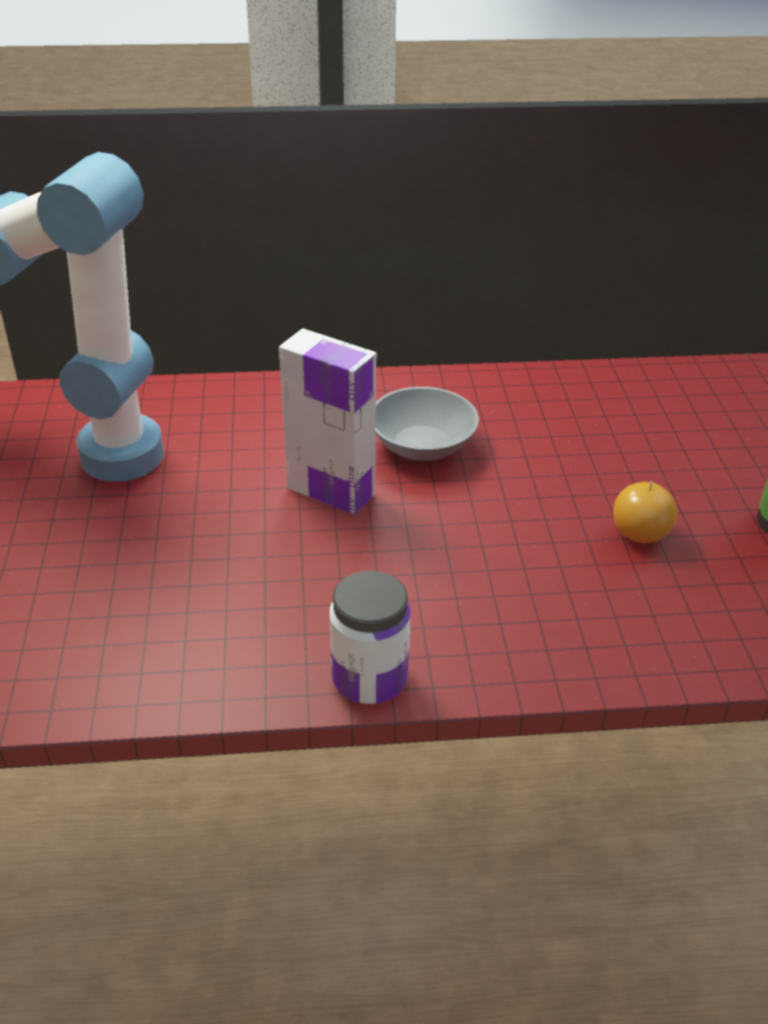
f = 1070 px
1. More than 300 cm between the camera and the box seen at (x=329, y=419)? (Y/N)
N.
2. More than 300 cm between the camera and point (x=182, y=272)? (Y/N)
N.
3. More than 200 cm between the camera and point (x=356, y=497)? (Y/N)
N.
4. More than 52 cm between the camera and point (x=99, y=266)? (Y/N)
Y.
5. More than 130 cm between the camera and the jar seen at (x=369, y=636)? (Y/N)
N.
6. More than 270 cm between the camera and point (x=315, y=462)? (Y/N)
N.
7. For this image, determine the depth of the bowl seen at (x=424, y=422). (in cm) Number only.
125.7
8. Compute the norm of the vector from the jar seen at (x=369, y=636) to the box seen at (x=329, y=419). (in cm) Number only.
27.9
